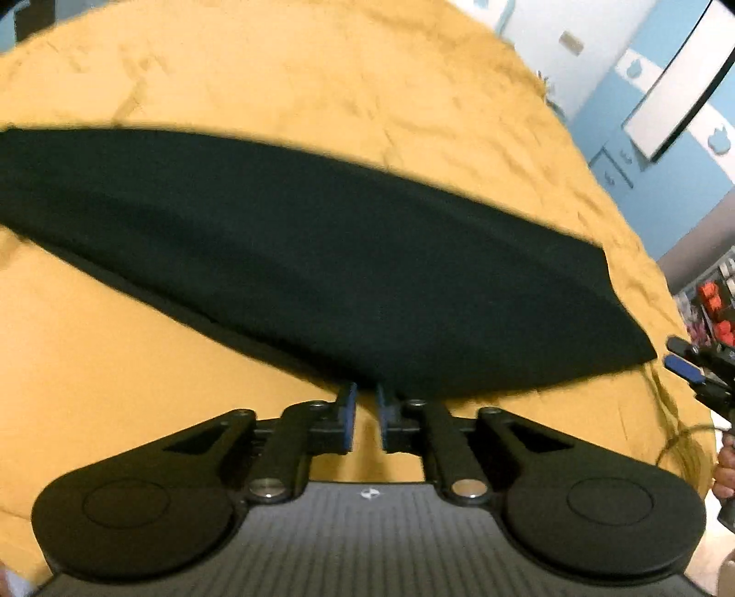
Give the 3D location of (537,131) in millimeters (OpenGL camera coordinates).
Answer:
(425, 435, -706)

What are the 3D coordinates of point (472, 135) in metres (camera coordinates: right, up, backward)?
(0.170, 0.279, -0.497)

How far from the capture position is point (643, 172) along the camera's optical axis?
48.69 inches

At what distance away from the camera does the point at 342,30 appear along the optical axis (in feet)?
2.357

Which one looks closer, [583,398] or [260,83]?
[583,398]

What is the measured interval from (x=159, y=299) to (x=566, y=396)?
0.295 m

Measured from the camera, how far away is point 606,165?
1523mm

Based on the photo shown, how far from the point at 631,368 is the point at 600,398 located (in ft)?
0.300

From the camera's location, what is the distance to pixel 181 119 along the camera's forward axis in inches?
12.11

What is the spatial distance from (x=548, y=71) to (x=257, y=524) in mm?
2416

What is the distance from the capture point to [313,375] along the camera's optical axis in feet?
0.601

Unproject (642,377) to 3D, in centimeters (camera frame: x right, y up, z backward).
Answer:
(31.0, -8.3, -28.8)

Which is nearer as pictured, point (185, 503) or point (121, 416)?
point (185, 503)

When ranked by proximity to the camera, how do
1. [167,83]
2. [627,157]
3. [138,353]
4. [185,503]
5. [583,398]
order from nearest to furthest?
[185,503], [138,353], [583,398], [167,83], [627,157]

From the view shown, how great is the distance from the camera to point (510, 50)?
1121 millimetres

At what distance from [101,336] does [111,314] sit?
0.016m

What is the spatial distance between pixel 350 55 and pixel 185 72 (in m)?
0.362

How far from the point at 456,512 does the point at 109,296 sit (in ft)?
0.656

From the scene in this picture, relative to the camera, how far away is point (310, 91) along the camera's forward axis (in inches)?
16.74

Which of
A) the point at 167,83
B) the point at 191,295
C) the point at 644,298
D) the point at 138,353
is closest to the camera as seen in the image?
the point at 138,353

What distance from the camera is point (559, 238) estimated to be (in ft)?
1.240

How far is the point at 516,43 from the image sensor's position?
1.441 metres
